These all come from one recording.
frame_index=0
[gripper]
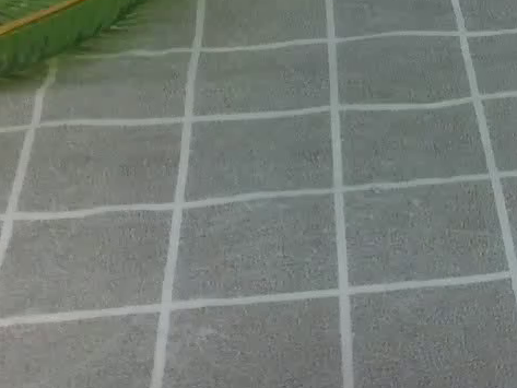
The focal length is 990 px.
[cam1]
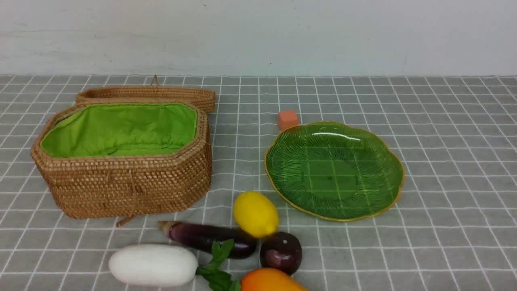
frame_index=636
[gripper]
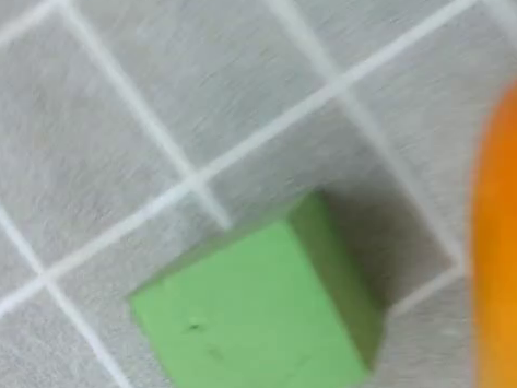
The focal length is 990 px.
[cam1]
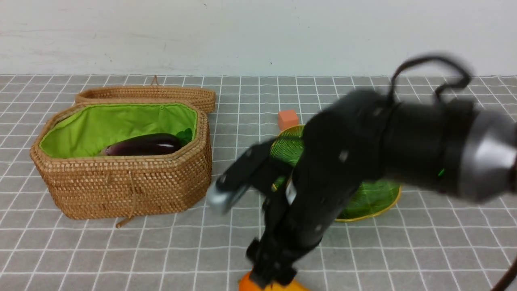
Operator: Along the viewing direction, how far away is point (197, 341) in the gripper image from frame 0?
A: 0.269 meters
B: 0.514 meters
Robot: A
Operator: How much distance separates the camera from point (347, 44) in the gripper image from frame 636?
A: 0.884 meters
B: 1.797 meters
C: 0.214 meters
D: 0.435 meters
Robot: C
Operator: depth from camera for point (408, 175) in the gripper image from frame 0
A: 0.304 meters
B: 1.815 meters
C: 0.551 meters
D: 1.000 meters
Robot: A
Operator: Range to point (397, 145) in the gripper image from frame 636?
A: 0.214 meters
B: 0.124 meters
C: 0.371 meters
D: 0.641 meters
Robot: A
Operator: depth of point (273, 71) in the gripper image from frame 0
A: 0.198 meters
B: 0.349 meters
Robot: B
